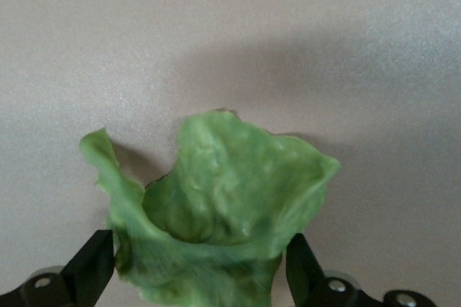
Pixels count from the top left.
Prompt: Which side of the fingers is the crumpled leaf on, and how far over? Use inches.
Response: Right: 0.4 inches

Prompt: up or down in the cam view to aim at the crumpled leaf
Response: Up

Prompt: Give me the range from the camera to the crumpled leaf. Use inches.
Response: ~5.5 inches

